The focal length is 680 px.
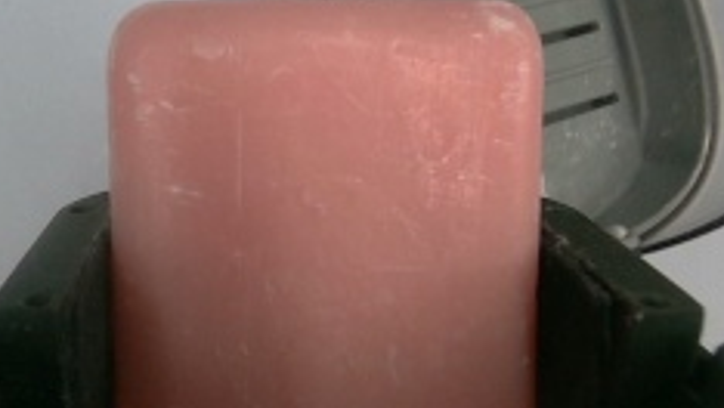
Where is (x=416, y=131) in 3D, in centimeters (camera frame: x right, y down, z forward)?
(0.6, -0.8, 7.8)

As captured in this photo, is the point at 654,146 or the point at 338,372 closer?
the point at 338,372

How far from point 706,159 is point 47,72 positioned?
0.496ft

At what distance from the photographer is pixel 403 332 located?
79 millimetres

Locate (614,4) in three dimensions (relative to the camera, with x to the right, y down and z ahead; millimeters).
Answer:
(56, -45, 162)

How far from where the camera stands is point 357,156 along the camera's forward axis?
0.251 feet

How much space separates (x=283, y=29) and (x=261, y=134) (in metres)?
0.012

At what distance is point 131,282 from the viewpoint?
0.077 m

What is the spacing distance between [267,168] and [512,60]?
31 millimetres

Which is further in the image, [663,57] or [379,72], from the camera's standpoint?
[663,57]

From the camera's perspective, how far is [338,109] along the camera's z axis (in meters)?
0.076

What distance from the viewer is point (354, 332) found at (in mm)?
78

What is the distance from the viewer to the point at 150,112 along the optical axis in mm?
74

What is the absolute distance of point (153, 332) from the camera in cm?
7.7

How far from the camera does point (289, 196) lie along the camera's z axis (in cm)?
7.6

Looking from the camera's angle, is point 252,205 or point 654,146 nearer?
point 252,205

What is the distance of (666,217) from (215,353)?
109mm

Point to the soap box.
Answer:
[546, 7]
